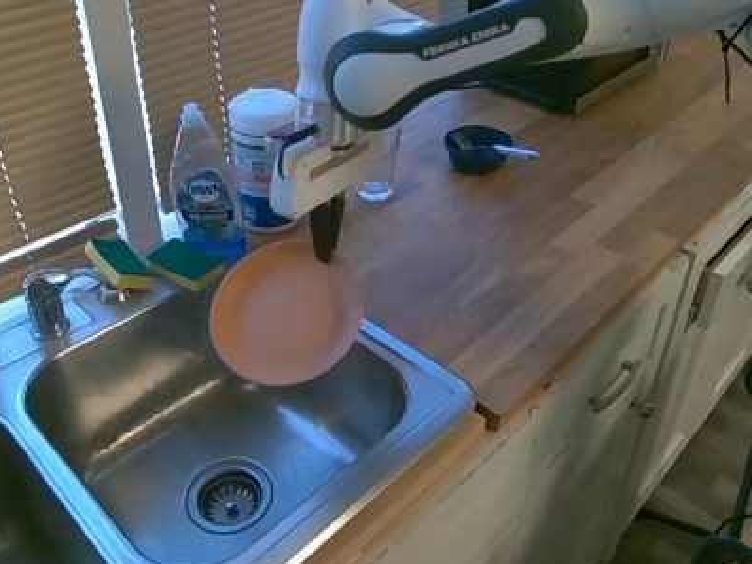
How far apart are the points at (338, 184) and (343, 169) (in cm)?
2.0
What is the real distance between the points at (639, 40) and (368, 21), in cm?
27.9
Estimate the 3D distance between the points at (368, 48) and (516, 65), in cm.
14.2
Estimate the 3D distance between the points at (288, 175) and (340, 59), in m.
0.159
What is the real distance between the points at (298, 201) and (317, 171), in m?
0.048
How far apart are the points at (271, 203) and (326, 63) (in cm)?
17.2
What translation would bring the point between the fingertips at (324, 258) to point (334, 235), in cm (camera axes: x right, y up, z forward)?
1.2, 3.1, -1.6
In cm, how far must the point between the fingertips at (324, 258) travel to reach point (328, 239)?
3.8
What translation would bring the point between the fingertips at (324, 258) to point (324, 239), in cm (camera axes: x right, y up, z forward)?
0.0, 2.7, -3.0
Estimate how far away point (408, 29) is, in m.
0.810
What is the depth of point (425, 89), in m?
0.733
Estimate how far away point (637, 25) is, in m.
0.698
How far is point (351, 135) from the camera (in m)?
0.886
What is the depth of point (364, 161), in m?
0.980
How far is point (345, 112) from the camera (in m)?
0.763
